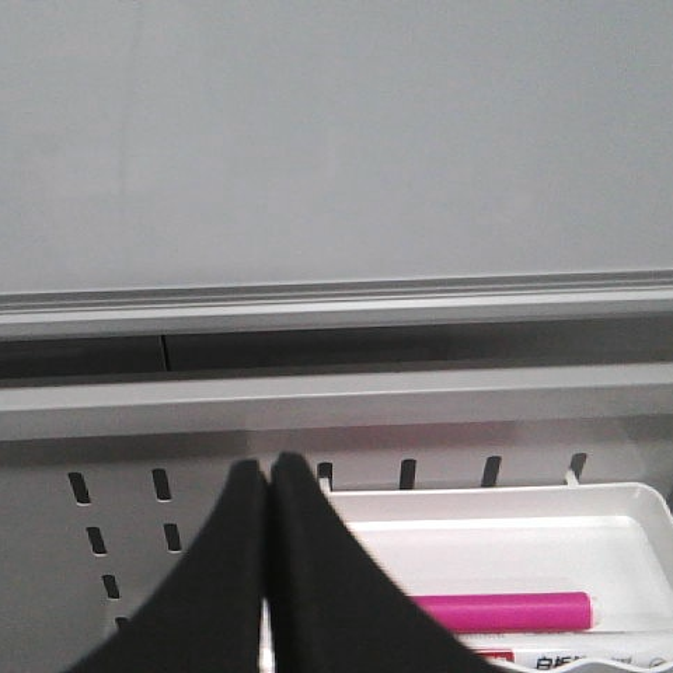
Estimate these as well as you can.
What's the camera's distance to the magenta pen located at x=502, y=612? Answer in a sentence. Looking through the camera, the magenta pen located at x=502, y=612 is about 29.9 centimeters away.
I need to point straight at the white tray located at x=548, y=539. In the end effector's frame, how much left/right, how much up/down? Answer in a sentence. The alignment correction needed for the white tray located at x=548, y=539 in the gripper's frame is 13.5 centimeters to the right and 14.5 centimeters down.
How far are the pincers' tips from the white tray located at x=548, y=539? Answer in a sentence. Distance from the claw tips to the white tray located at x=548, y=539 is estimated at 26.5 centimeters.
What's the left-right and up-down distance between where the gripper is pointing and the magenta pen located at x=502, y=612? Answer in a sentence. The in-plane displacement between the gripper axis and the magenta pen located at x=502, y=612 amounts to 10.0 centimeters to the right and 15.1 centimeters down.
